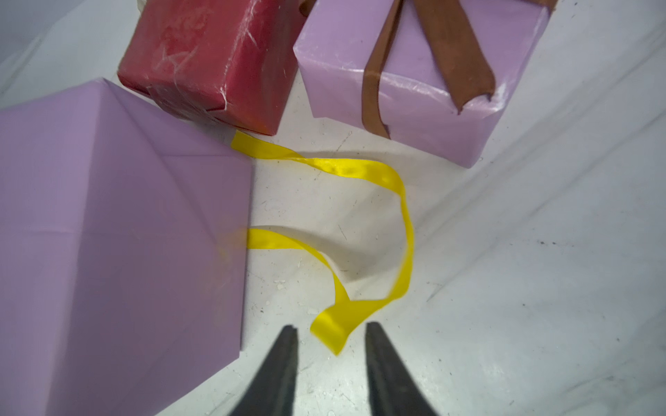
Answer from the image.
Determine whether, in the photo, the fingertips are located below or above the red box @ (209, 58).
Below.
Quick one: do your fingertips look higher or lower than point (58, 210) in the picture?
Lower.
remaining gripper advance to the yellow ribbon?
0.131 metres.
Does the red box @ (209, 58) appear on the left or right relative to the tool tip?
Left.
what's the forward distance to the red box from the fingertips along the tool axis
0.143 metres.
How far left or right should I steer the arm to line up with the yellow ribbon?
0.041 metres right.
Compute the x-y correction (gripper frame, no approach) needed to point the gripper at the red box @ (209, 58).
0.094 metres left; 0.101 metres up.
